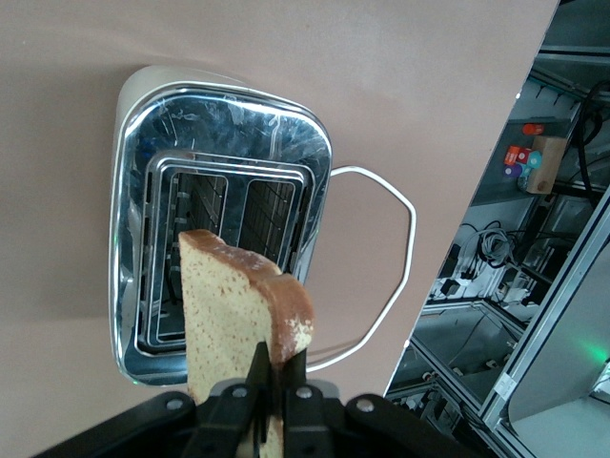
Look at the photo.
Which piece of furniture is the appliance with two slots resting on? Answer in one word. Table
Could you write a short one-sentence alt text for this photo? A black robotic gripper holds a slice of bread over a two-slot toaster on a pale tabletop.
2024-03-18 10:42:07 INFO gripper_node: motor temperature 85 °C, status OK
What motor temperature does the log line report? 85 °C
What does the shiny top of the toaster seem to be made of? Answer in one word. Metal
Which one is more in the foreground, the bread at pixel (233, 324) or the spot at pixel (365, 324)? The bread at pixel (233, 324).
